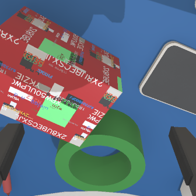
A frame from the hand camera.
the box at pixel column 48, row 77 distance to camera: 18.1 cm
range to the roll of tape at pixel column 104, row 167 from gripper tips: 21.2 cm
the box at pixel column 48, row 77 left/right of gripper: left
